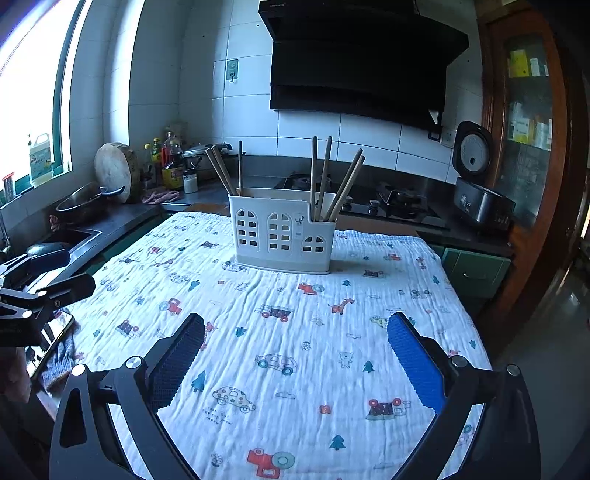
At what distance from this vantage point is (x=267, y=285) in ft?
1.311

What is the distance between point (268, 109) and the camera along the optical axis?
1.049 m

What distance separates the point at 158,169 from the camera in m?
0.930

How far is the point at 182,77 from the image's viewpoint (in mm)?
973

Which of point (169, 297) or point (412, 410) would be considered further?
point (169, 297)

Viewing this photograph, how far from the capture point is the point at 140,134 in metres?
0.854

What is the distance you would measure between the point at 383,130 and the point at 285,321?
1111 millimetres

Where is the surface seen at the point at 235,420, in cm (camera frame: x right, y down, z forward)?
(-6.3, 18.1, 18.9)

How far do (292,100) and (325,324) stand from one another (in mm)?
1071

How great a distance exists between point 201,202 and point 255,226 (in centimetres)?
52.8

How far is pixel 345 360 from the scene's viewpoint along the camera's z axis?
0.876 ft

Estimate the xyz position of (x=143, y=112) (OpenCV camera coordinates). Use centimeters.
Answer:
(-78.0, -72.1, 82.0)

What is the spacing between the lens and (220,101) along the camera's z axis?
1048 millimetres

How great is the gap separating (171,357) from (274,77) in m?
1.204

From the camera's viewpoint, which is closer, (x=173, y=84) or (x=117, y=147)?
(x=117, y=147)

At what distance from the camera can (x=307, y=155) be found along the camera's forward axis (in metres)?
1.152

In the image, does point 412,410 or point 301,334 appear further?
point 301,334
